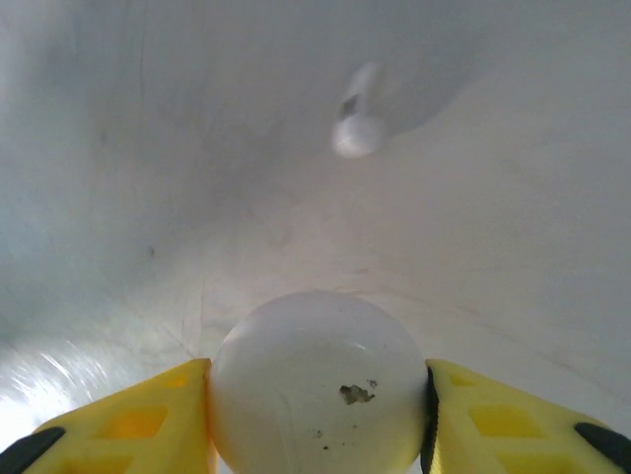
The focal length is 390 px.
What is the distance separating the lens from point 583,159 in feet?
0.414

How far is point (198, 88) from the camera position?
167 mm

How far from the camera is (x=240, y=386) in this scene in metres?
0.080

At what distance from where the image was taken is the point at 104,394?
0.194 metres

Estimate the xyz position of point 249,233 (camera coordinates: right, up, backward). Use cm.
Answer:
(-2.6, 0.2, -16.4)

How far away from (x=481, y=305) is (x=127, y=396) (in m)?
0.117

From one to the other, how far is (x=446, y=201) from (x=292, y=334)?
3.37 inches

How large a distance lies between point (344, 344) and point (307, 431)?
1.9 centimetres

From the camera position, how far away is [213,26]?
163 millimetres

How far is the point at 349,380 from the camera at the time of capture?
0.260 feet

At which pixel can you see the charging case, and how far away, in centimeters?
[320,337], 8.1 centimeters

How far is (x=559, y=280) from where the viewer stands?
0.131m

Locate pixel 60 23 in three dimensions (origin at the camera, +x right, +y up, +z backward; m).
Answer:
(-0.122, 0.105, -0.187)

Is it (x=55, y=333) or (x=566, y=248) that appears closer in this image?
(x=566, y=248)

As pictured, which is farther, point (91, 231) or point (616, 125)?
point (91, 231)

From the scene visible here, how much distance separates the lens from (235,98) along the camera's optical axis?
0.162 m

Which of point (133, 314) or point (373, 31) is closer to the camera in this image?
point (373, 31)
